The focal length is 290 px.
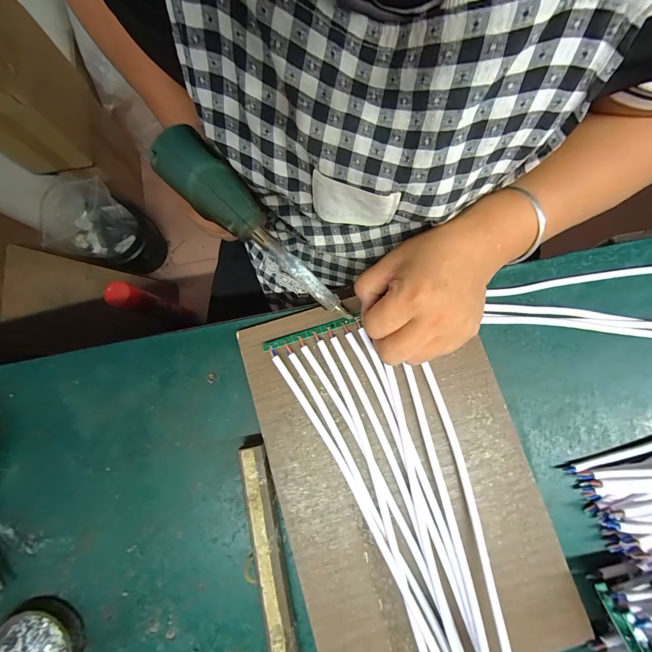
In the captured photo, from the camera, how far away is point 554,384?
25.3 centimetres

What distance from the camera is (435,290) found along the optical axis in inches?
7.46

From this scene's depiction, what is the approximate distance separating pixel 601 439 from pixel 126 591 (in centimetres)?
40.8

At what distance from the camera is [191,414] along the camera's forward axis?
25.6 cm

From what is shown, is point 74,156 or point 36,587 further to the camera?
point 74,156

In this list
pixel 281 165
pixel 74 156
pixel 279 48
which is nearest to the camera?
pixel 279 48

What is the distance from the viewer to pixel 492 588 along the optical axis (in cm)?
20.8

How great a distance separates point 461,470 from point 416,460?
0.117 ft

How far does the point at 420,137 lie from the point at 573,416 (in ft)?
0.84

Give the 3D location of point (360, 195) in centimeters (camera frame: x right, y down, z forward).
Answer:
(2.2, -8.4, 18.8)

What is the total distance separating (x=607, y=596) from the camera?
20.3cm

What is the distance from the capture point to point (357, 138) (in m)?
0.17

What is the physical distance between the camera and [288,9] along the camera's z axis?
14.4 centimetres

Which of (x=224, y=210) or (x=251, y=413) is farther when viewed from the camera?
(x=251, y=413)

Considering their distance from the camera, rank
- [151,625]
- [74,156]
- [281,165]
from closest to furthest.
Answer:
[281,165] < [151,625] < [74,156]

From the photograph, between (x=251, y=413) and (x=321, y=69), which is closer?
(x=321, y=69)

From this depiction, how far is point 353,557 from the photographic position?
8.98 inches

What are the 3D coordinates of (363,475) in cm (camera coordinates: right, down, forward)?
(3.0, 12.1, 23.7)

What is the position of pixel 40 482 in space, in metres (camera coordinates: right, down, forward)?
(-0.241, 0.133, 0.246)

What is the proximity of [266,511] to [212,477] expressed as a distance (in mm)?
57

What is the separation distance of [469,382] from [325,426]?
0.13 m

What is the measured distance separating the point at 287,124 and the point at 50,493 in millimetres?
343

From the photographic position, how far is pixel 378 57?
157mm
